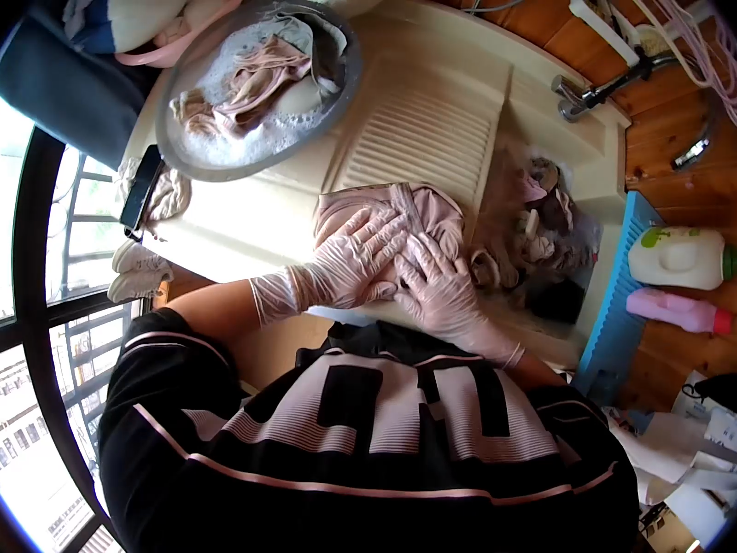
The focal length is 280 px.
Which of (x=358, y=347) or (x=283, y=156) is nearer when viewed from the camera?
(x=283, y=156)

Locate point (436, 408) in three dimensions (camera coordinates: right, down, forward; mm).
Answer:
(52, 101, 196)

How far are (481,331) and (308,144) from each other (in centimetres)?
37.9

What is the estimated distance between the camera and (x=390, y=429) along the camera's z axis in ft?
0.550

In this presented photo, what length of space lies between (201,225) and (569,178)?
2.595 feet

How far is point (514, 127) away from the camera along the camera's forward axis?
1.664 feet

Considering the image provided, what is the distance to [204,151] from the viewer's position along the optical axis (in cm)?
32.1

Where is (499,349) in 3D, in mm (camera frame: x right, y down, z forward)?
(172, 97, 336)

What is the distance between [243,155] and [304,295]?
0.673 feet

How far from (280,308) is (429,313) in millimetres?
197

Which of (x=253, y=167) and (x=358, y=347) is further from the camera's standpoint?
(x=358, y=347)

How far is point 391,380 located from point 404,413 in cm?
4.6

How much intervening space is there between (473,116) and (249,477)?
0.557 metres

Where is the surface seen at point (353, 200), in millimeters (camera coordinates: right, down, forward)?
(-21, -109, 400)

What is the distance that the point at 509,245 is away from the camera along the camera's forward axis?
1.825 ft

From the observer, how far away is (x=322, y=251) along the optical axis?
386 mm

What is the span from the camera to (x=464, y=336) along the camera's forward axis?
0.376 m

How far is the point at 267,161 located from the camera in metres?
0.295

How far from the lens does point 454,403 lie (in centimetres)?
18.9

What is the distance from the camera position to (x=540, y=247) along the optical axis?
1.712ft
